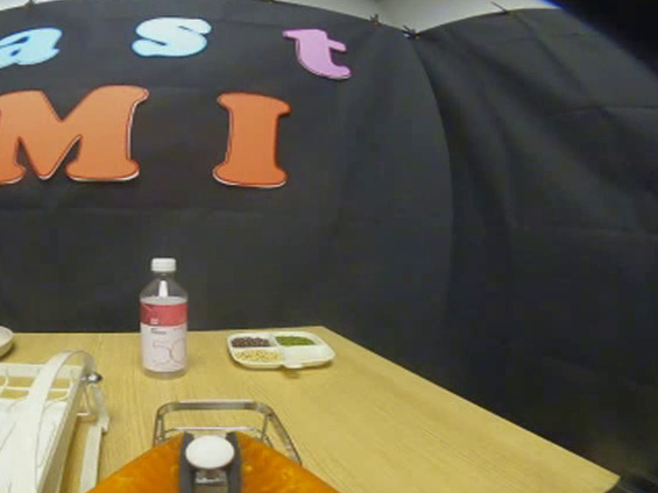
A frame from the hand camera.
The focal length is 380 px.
**Is point 427,457 further back in the scene than point 369,284?
A) No
B) Yes**
A

**Compute the depth of the worktop near 433,443 in camera coordinates.
A) 0.31 m
B) 0.12 m
C) 0.20 m**
A

**Please report the distance between the lens and point 506,443.
A) 0.07 m
B) 0.31 m
C) 0.15 m**
B

**How far does point 386,299 lie from the point of view of this shot?
A) 1.44 m
B) 0.84 m
C) 0.48 m**
B

**Please report the distance between the lens and point 464,169.
A) 0.90 m
B) 1.51 m
C) 0.53 m**
A

**Quick one: point 156,294 or point 59,400, which is farther out from the camera?
A) point 59,400
B) point 156,294**
B

**Quick check: how far is point 427,457 from the worktop near 433,443?
A) 0.05 m
B) 0.03 m**
B

